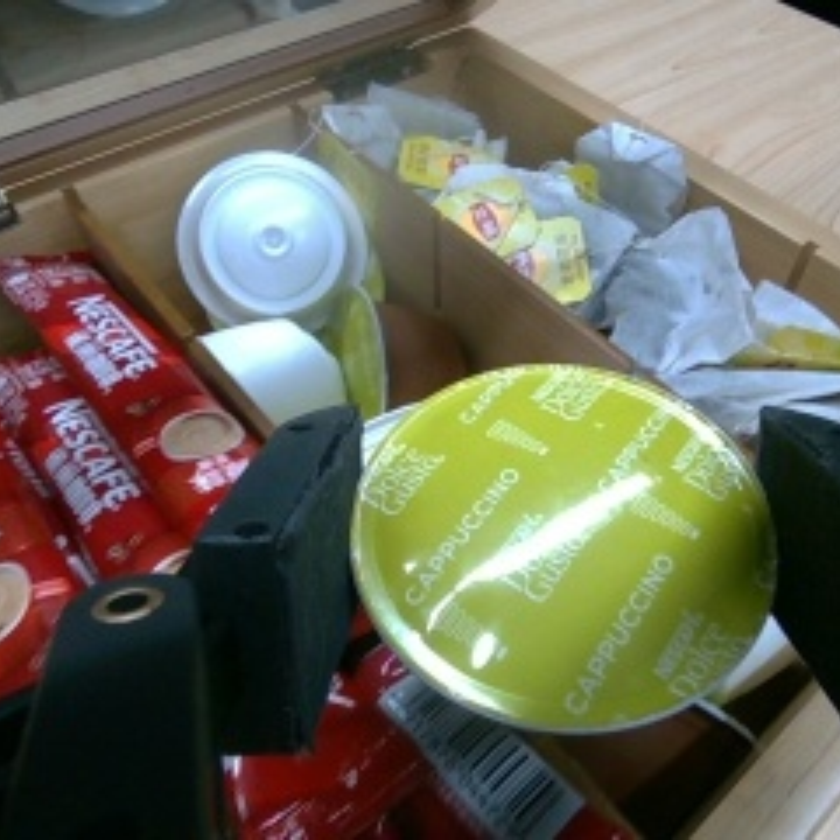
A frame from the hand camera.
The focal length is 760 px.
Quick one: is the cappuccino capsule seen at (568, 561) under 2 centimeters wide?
No
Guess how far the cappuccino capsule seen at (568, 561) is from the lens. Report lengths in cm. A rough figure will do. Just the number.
8
